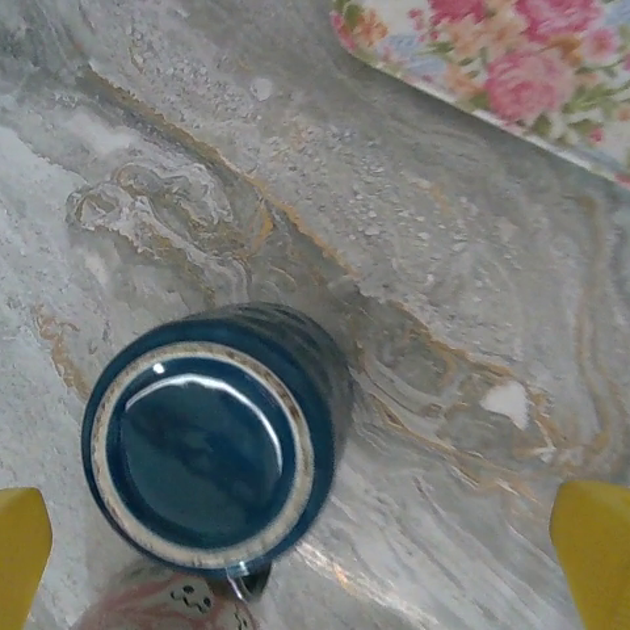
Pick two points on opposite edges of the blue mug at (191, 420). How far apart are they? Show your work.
Actual span ≈ 7.9 cm
Opposite edges: (98, 380), (330, 481)
Span in the image = √((330 − 98)² + (481 − 380)²) = 253 px
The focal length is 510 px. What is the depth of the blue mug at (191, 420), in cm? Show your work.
Distance = focal length × actual span ÷ span in the image = 510 × 7.9 ÷ 253 = 15.9 cm
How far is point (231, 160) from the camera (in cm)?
23.6
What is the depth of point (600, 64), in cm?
21.0
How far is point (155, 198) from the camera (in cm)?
24.2
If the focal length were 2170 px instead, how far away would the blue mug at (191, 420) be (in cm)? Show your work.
Distance = focal length × actual span ÷ span in the image = 2170 × 7.9 ÷ 253 = 67.8 cm
